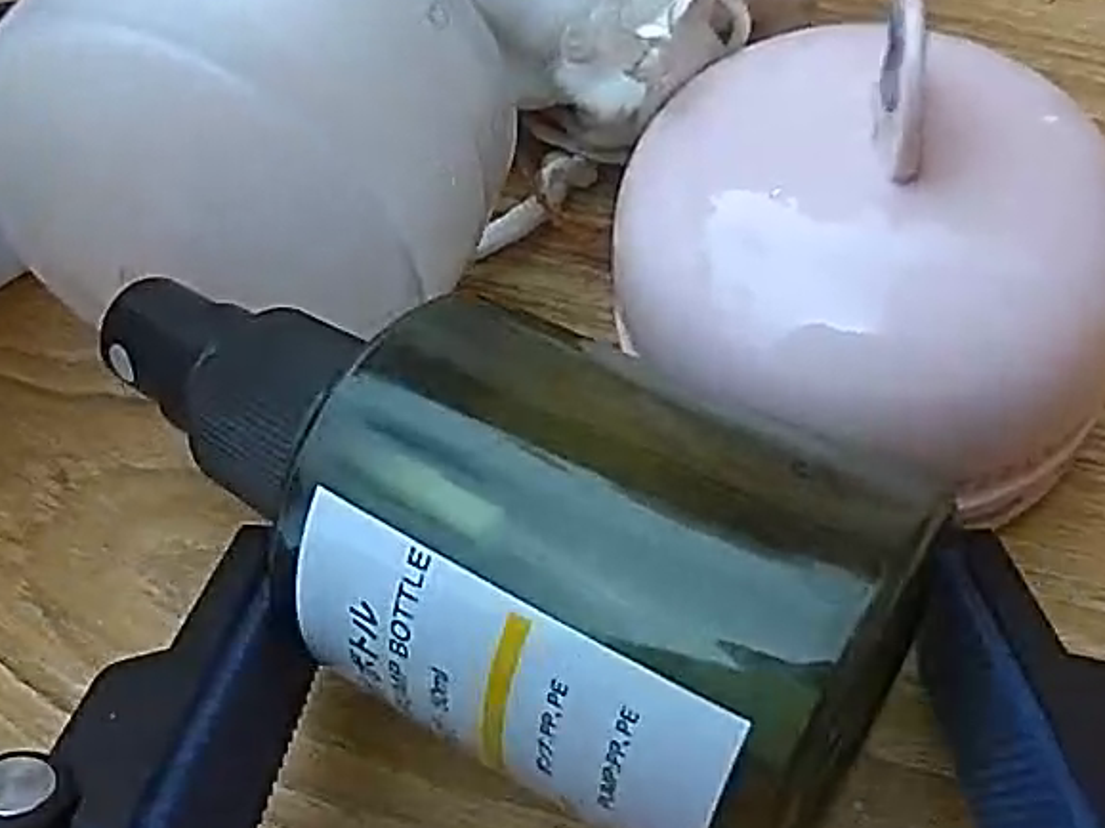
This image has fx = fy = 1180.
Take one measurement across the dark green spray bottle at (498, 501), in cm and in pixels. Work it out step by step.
Real size: about 3.6 cm
Edges: (408, 714), (568, 338)
Size in the image = sqrt((568 - 408)^2 + (714 - 338)^2) = 409 px
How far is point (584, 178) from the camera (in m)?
0.17
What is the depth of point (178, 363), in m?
0.12
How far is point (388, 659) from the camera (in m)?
0.10
